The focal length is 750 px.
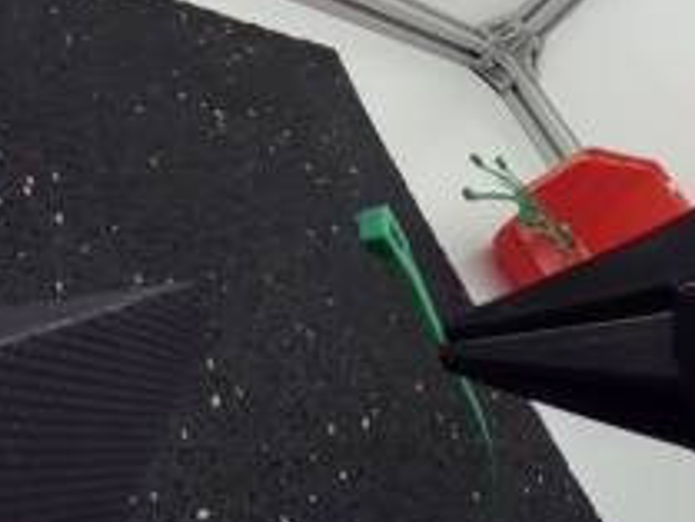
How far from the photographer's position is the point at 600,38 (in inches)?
34.58

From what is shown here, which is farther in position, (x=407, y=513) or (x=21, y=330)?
(x=407, y=513)

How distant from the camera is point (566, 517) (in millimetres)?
459

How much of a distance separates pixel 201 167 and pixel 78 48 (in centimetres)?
10.3

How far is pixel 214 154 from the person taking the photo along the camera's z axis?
0.450m

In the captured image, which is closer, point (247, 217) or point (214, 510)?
point (214, 510)

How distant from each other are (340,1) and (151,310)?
2.251 ft

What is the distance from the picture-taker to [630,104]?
0.855m

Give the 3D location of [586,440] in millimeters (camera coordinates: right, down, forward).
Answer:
(180, 145, 558)

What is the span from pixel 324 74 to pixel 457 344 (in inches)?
18.09

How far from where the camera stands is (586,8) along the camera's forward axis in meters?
0.889

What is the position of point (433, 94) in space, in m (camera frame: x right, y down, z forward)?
(0.091, -0.175, 0.781)

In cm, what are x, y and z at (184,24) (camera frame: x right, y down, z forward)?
(-11.8, -16.2, 50.7)

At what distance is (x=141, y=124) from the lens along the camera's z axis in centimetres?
41.7

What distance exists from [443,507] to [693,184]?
577 mm

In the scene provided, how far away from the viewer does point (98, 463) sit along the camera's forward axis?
87 mm

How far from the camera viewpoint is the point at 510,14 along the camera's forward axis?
0.918 m

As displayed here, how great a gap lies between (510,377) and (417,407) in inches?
10.61

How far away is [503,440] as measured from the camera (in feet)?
1.538

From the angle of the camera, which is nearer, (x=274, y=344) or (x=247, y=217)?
(x=274, y=344)

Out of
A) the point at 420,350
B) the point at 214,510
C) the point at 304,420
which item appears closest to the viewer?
the point at 214,510

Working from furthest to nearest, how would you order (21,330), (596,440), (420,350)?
(596,440), (420,350), (21,330)

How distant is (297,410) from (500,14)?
699mm
